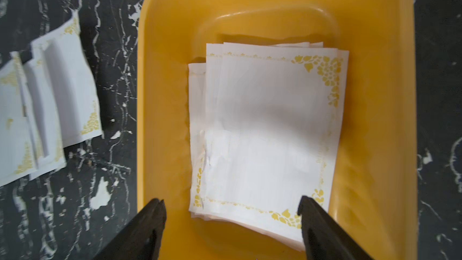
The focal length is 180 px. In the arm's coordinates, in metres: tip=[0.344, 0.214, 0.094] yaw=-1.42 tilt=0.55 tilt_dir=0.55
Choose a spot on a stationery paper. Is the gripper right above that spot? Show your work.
Stationery paper: at (70, 72)
Where the gripper would land: (249, 171)
Offset right in the picture ≈ -0.222 m
Offset up in the picture ≈ 0.089 m
Picture right, in the arm's axes = (cos(yaw), sin(yaw)) = (cos(-1.42), sin(-1.42)) = (0.150, -0.989)
Picture up, in the arm's axes = (-sin(yaw), cos(yaw)) = (0.989, 0.150)
Move = offset right × picture right + offset up × picture up = -0.222 × (0.150, -0.989) + 0.089 × (0.989, 0.150) = (0.055, 0.233) m
New position = tip + move = (0.344, 0.214) + (0.055, 0.233) = (0.399, 0.447) m
Distance to move = √(0.055² + 0.233²) = 0.239 m
Lined up (within 0.02 m)? 0.239 ≥ 0.02, so no
